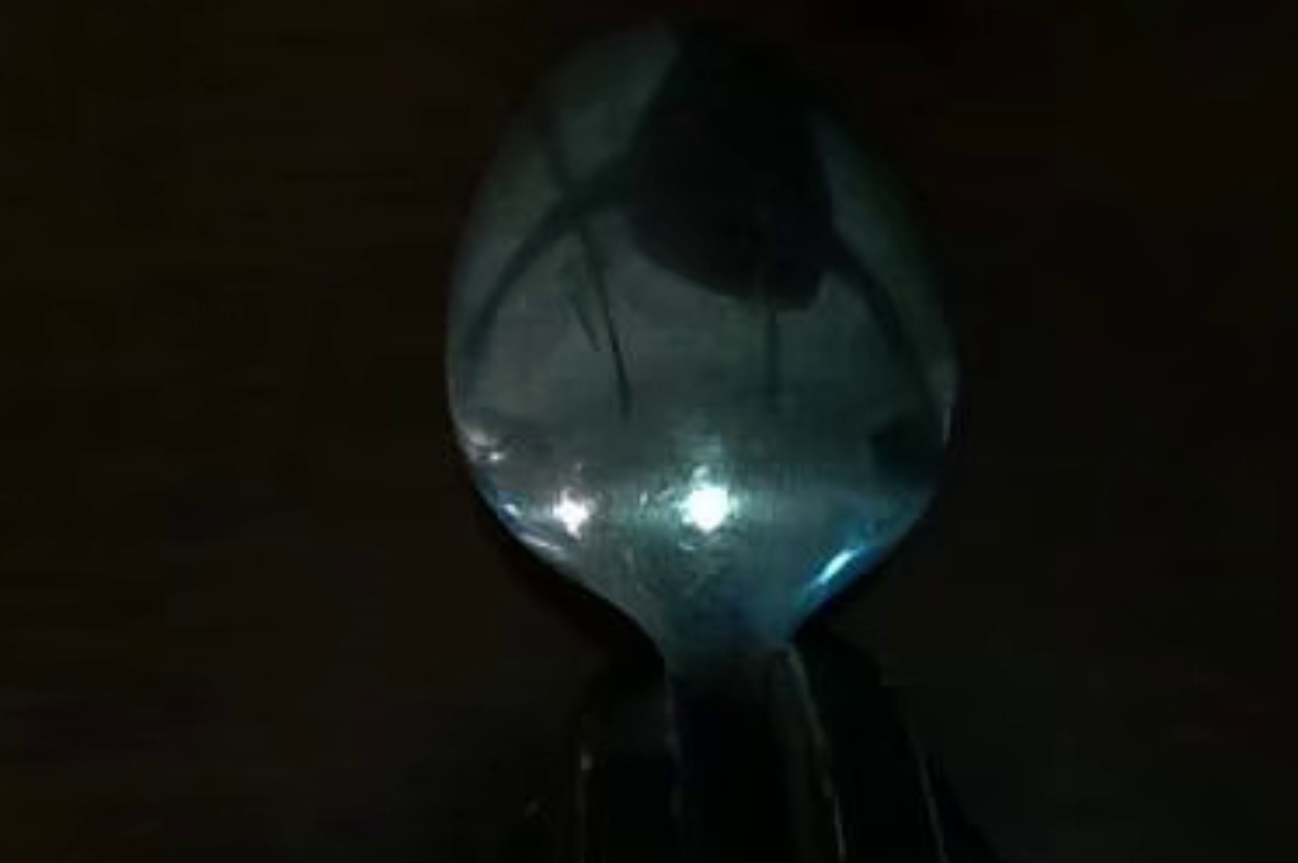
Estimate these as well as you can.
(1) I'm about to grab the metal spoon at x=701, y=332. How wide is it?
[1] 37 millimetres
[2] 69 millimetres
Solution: 1
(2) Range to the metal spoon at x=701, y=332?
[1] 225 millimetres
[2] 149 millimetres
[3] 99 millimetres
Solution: 3
